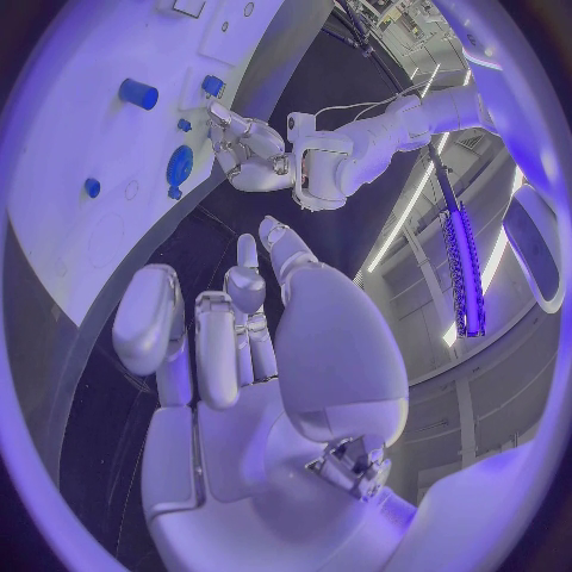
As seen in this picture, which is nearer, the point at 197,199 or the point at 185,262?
the point at 197,199

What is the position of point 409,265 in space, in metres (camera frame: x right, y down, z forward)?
(2.344, -0.292, 2.361)

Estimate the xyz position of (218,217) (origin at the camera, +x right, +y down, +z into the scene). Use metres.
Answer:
(-0.431, -0.379, 1.037)

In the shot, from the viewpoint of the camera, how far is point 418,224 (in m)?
2.521

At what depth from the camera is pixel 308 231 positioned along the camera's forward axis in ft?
3.619

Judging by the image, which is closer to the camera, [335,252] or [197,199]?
[197,199]

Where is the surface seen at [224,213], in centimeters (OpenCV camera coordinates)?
(-38.5, -39.5, 103.0)

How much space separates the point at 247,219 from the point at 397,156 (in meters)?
1.247

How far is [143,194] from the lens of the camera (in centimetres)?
17.1

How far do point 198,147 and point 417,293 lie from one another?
3097 mm

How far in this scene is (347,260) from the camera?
1.261 meters

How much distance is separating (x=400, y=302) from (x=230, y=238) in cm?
275.1

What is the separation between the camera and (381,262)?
2836 mm

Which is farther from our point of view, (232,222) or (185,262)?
(232,222)

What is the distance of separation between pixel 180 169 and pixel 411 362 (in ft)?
9.825

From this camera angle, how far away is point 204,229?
96.0cm

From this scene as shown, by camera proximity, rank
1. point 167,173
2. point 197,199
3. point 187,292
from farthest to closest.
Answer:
1. point 187,292
2. point 197,199
3. point 167,173

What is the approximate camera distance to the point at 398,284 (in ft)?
7.902

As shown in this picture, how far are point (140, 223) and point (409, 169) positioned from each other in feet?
5.495

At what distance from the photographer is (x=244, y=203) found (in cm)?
98.3

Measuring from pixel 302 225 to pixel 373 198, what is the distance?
23.98 inches

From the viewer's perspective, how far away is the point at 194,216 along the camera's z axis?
3.136ft

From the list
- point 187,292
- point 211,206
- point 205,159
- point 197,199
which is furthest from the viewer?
point 211,206
